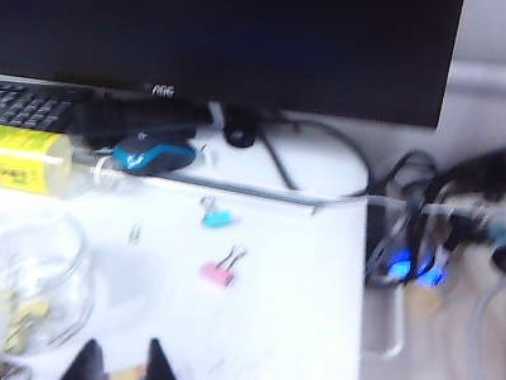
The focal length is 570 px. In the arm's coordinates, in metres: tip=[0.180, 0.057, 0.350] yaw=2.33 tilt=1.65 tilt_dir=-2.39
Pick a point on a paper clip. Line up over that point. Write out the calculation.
Paper clip: pixel (220, 273)
Where the gripper would land: below the picture
Offset right in the picture ≈ 0.033 m
Offset up in the picture ≈ 0.316 m
Picture right, in the arm's axes = (cos(yaw), sin(yaw)) = (cos(2.33), sin(2.33)) = (-0.688, 0.725)
Picture up, in the arm's axes = (-sin(yaw), cos(yaw)) = (-0.725, -0.688)
Move = offset right × picture right + offset up × picture up = 0.033 × (-0.688, 0.725) + 0.316 × (-0.725, -0.688) = (-0.252, -0.193) m
New position = tip + move = (0.180, 0.057) + (-0.252, -0.193) = (-0.072, -0.136) m
Length of the move = √((-0.252)² + (-0.193)²) = 0.317 m
Already lined up (within 0.02 m)? 0.317 ≥ 0.02, so no
